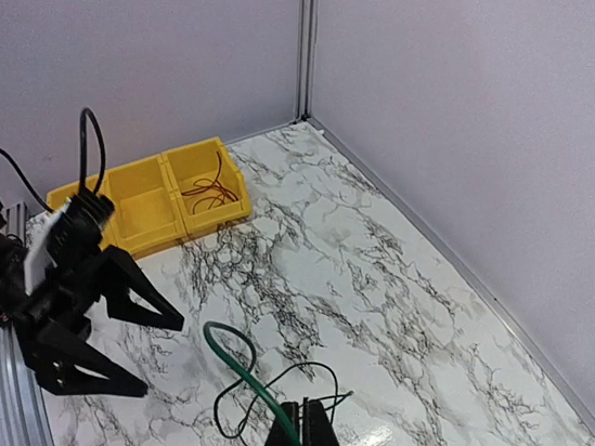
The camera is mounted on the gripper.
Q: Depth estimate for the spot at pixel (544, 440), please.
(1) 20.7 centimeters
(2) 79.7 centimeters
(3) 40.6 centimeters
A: 3
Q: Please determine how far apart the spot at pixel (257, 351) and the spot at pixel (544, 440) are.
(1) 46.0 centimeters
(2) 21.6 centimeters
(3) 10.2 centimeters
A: 1
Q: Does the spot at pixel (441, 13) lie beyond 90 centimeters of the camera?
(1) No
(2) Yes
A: 1
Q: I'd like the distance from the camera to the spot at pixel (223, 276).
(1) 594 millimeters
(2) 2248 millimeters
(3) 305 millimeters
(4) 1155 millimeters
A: 1
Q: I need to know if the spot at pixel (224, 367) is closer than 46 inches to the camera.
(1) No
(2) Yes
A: 2
